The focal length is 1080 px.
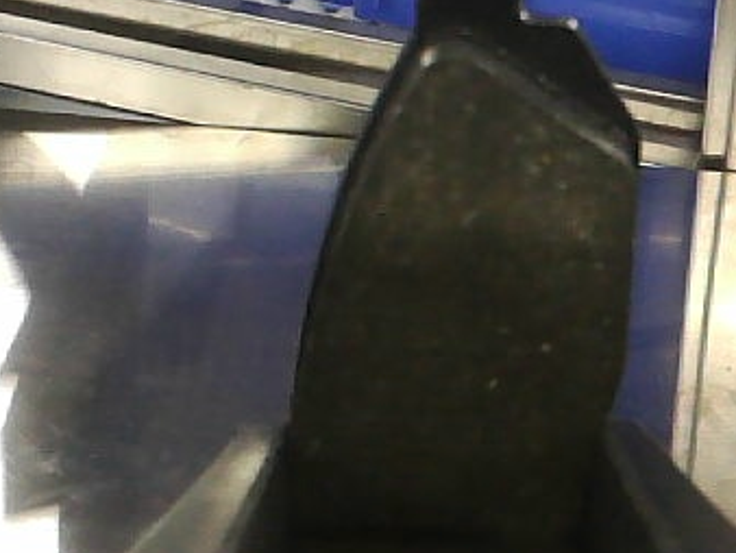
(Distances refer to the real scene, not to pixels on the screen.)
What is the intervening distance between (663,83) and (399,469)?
62.6 cm

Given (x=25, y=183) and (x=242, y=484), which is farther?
(x=25, y=183)

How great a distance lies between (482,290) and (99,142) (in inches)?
26.12

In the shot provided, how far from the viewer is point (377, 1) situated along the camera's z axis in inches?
29.67

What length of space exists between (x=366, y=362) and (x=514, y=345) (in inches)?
0.59

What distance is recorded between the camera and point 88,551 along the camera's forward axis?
0.449 meters

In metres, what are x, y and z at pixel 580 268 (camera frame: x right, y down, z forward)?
(0.021, -0.001, 0.106)

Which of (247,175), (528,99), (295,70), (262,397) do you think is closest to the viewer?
(528,99)

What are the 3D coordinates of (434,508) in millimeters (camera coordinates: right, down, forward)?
(7, 24, 114)

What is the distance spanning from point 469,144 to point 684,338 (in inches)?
17.85

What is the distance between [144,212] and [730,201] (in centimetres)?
34.9

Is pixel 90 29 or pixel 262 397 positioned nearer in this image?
pixel 262 397

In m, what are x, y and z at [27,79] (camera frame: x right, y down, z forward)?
(-0.239, -0.140, 0.773)

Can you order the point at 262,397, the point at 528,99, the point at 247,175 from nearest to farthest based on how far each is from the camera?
1. the point at 528,99
2. the point at 262,397
3. the point at 247,175

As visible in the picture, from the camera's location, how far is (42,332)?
0.565m

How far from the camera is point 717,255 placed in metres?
0.578

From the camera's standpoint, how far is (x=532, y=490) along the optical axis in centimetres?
11.2

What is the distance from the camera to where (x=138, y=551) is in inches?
3.73

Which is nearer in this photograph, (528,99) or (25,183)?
(528,99)

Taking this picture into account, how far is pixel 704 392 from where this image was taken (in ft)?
1.628

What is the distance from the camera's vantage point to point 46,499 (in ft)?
1.543

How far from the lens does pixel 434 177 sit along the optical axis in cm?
10.3
